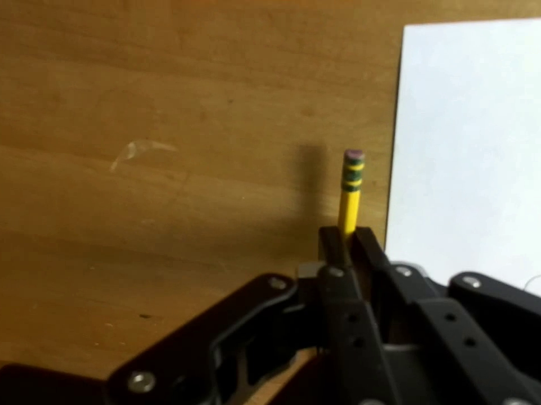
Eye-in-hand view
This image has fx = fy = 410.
The surface at (x=465, y=38) appears at a camera distance of 13.5cm.
With the surface at (x=340, y=226) set to zero depth, the surface at (x=4, y=255) sits at 5.5cm.
Relative to the camera, the surface at (x=24, y=204) sits at a depth of 19.6cm.
